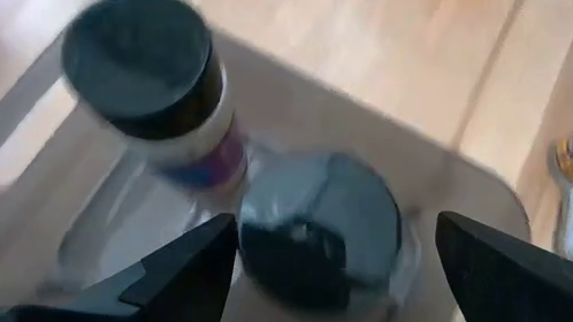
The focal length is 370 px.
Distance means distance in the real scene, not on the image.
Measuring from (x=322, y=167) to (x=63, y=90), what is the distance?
0.192 meters

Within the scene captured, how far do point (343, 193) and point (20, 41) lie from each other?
23.9 centimetres

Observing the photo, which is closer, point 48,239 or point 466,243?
point 466,243

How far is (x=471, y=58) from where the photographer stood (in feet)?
0.808

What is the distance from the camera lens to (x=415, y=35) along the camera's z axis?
0.250m

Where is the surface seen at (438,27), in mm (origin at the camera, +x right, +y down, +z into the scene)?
(104, -92, 252)

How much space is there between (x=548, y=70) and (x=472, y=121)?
70 millimetres

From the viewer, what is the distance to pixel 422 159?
225 millimetres

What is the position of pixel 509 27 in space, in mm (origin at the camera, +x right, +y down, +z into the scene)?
(155, -93, 254)

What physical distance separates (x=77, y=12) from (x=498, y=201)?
291 mm

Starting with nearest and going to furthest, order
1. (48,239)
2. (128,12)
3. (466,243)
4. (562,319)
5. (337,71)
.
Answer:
(562,319) → (466,243) → (128,12) → (48,239) → (337,71)

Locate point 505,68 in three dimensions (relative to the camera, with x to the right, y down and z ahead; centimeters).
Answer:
(14.7, -6.2, 24.5)

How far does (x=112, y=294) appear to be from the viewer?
0.061 meters

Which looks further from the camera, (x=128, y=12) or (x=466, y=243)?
(x=128, y=12)

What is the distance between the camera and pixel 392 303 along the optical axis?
0.659 ft

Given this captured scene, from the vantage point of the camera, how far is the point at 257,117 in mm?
229

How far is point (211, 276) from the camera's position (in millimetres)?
89

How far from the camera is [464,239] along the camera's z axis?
0.286ft

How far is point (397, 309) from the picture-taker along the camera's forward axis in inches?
7.86

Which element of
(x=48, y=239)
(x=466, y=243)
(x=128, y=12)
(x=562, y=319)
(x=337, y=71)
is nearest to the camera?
(x=562, y=319)

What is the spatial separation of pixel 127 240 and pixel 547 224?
0.244 m

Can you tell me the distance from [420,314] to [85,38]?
0.654ft

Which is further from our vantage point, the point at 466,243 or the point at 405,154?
the point at 405,154
